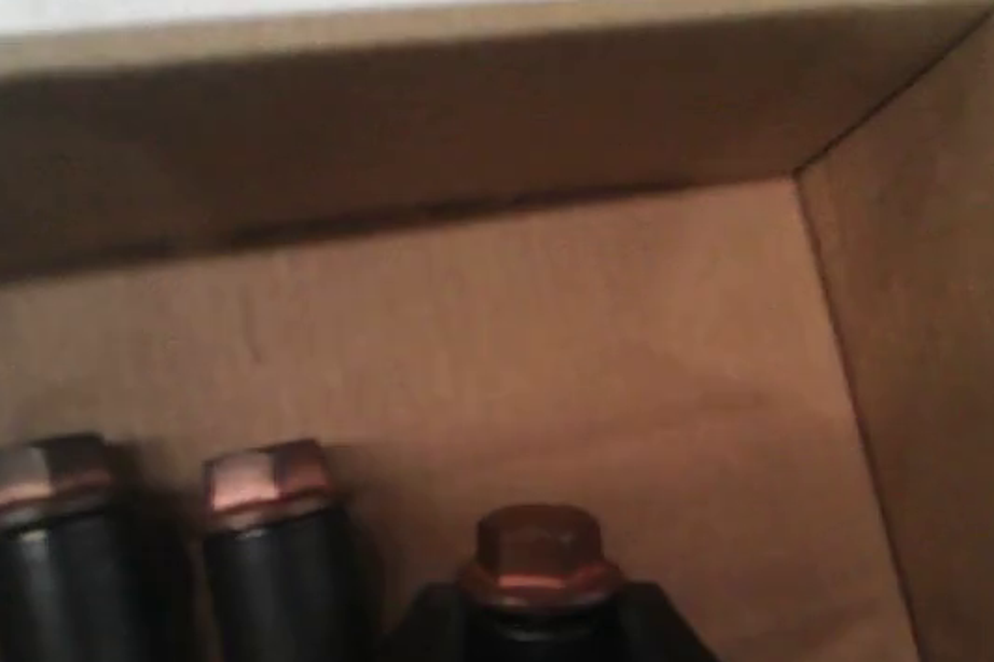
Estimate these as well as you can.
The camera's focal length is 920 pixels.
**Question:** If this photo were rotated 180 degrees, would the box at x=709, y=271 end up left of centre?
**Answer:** yes

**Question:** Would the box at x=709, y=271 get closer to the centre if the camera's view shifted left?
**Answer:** no

